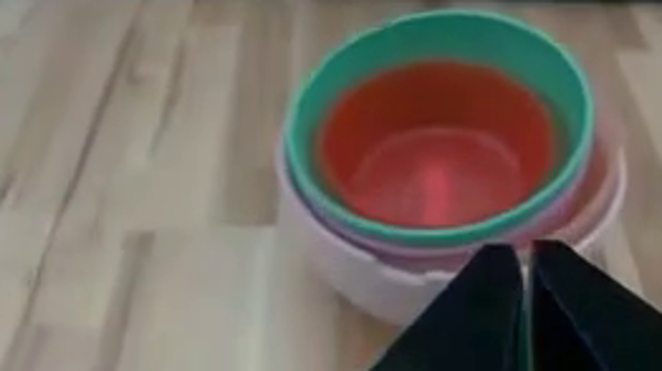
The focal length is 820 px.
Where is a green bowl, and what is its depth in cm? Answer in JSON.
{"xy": [468, 36], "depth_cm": 45.4}
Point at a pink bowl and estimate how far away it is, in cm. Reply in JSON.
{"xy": [390, 288], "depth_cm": 38.0}
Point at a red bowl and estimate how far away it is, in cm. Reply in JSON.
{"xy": [435, 150], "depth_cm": 46.9}
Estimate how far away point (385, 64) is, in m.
0.46
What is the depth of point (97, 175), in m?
0.52
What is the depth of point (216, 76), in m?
0.61
